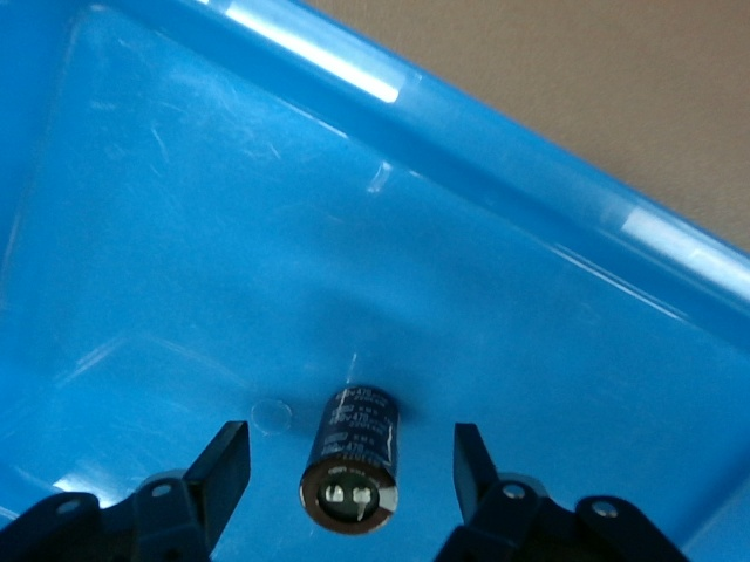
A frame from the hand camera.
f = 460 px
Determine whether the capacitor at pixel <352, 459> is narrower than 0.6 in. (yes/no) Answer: No.
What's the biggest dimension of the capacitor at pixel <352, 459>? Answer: 1.9 in.
